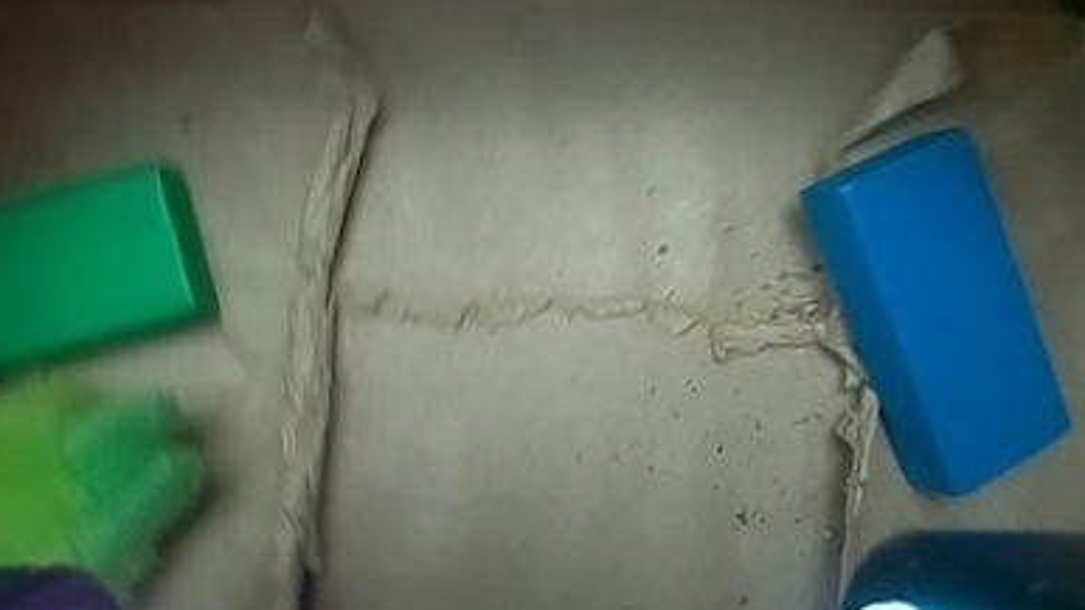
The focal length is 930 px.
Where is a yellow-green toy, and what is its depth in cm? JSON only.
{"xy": [57, 482], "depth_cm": 15.9}
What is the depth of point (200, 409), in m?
0.183
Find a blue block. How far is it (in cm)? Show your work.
Pixel: (931, 313)
Opposite edges: (880, 153), (1002, 477)
Apparent span = sqrt((1002 - 880)^2 + (477 - 153)^2) = 346 px
Actual span: about 6.2 cm
Distance = focal length * actual span / apparent span = 930 * 6.2 / 346 = 16.7 cm
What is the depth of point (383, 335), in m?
0.186
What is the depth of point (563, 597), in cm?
18.2
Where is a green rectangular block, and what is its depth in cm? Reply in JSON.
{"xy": [35, 279], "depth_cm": 17.6}
